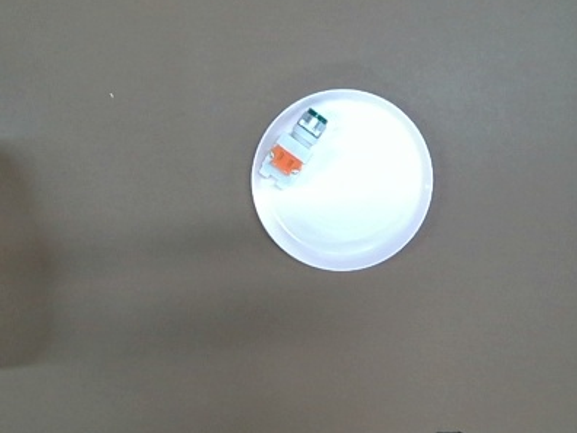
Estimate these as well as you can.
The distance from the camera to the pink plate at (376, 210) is 59.1 cm.
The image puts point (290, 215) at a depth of 60.1 cm.
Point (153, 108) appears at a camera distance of 60.4 cm.
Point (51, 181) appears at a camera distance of 62.4 cm.
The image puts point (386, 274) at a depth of 60.0 cm.
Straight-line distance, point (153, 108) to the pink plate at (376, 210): 25.8 cm.
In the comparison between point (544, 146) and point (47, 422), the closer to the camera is point (544, 146).
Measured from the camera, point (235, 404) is 63.3 cm away.
